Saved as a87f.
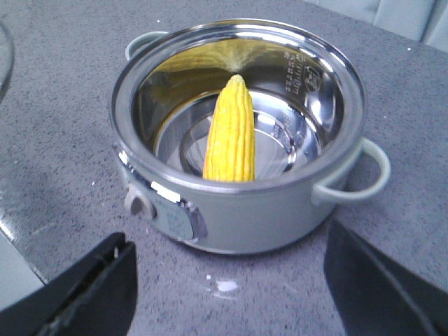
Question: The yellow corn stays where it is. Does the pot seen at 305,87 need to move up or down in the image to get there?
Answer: down

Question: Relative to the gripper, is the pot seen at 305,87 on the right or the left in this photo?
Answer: right

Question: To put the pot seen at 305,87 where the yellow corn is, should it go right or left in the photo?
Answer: left

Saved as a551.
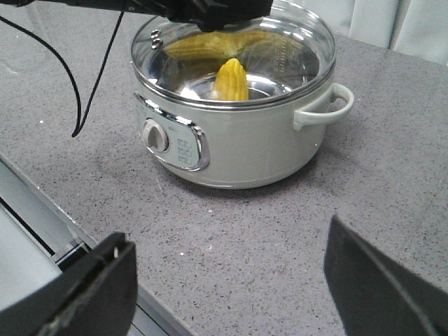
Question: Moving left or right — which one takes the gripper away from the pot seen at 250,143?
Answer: left

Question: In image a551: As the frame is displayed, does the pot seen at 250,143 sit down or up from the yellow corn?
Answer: down

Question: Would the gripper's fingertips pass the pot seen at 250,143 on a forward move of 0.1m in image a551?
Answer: no

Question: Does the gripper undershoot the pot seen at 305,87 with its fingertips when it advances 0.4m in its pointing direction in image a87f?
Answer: no

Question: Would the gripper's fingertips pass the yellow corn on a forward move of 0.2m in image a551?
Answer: no

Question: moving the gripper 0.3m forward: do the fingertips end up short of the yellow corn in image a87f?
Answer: no

